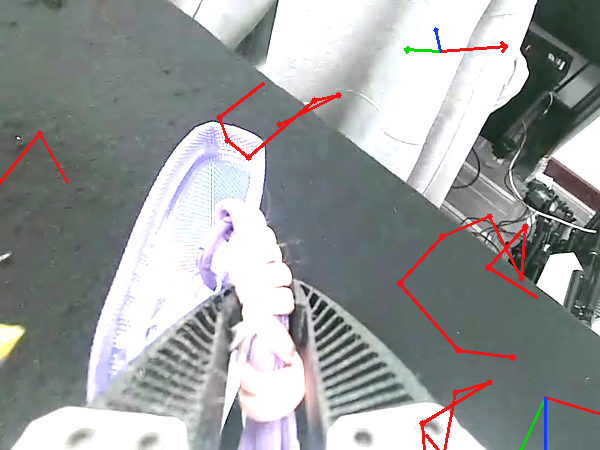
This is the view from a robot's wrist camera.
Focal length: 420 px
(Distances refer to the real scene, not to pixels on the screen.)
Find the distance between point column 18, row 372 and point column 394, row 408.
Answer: 30.1 cm
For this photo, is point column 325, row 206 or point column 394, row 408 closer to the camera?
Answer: point column 394, row 408
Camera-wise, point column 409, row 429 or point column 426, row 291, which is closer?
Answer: point column 409, row 429
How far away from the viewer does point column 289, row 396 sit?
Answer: 11.3 cm
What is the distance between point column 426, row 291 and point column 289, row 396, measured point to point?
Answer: 30.5 cm
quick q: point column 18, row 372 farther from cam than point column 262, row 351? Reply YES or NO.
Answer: YES
